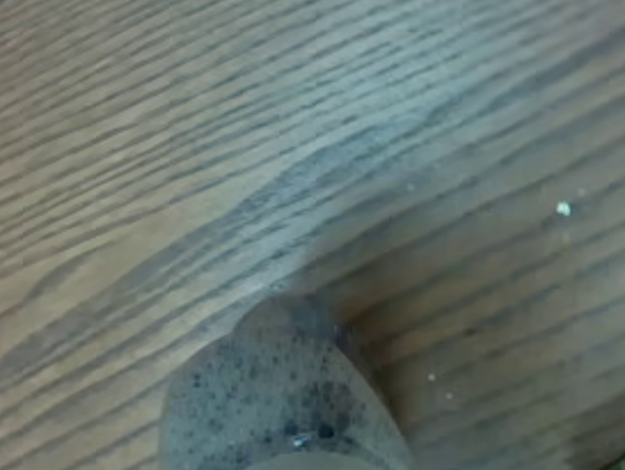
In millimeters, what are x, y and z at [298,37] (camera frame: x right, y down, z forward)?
(-4, -57, 223)

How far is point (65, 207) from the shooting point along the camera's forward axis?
23.4 centimetres

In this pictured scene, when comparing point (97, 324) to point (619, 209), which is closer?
point (619, 209)

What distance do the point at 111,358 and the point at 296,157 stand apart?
0.284ft

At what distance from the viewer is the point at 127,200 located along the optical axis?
231 millimetres

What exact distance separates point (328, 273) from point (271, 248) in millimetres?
19

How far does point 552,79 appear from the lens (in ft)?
0.70

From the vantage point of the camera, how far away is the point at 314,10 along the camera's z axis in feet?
0.73

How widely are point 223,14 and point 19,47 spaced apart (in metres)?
0.07

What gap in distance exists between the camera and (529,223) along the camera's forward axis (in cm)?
21.5

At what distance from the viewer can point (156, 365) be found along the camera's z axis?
0.761 feet

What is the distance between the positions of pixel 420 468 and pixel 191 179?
0.368 feet

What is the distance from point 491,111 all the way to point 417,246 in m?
0.04

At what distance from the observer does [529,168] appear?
21.5 centimetres

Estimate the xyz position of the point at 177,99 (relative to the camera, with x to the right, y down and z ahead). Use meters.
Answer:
(-0.041, -0.040, 0.228)

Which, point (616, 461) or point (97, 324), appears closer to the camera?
point (616, 461)

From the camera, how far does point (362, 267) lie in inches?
8.74

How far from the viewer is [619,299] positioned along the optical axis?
0.698 feet

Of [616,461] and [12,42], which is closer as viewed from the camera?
[616,461]

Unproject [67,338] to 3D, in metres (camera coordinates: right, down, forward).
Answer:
(-0.078, 0.033, 0.235)
